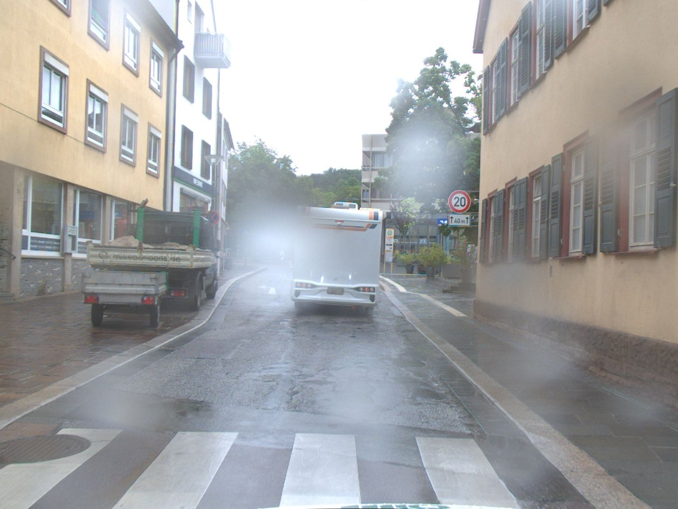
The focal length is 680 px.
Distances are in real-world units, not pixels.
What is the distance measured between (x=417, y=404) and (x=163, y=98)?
25.3 m

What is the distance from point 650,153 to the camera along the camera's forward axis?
7.85m

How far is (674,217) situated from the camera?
6859 millimetres

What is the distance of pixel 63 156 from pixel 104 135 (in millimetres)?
3299

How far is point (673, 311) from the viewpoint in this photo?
6.92 meters

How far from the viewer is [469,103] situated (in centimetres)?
2402

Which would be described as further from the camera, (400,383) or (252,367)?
(252,367)

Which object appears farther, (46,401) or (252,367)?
(252,367)

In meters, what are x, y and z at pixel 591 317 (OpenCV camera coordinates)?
(3.43, 0.81, 9.22)

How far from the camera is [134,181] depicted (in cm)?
2631

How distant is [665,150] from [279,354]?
5.97 meters

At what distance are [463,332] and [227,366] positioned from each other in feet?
20.3

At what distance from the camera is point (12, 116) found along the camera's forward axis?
1710cm

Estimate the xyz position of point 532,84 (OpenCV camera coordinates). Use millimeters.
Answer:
(3613, -3024, 12628)

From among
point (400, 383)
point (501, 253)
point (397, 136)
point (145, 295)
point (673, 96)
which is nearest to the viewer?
point (673, 96)

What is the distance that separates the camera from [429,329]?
14.4 meters

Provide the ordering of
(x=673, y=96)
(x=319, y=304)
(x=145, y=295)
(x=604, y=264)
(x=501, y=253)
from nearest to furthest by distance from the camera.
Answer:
(x=673, y=96) → (x=604, y=264) → (x=145, y=295) → (x=501, y=253) → (x=319, y=304)

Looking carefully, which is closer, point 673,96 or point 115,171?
point 673,96

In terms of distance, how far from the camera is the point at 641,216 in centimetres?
816

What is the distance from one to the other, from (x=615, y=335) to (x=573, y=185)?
113 inches

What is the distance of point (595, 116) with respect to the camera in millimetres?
9244

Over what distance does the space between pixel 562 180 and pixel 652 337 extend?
12.6 ft

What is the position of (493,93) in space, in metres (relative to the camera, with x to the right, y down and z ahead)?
(3.78, -3.75, 16.63)
